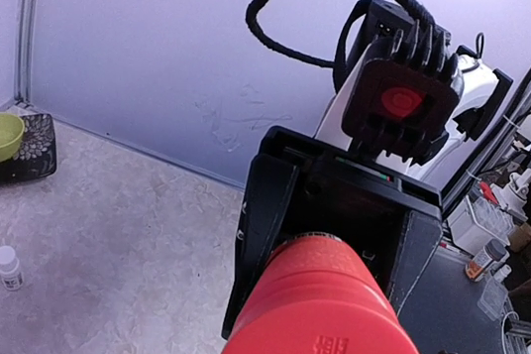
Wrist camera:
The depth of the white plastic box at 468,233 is 81.4 centimetres.
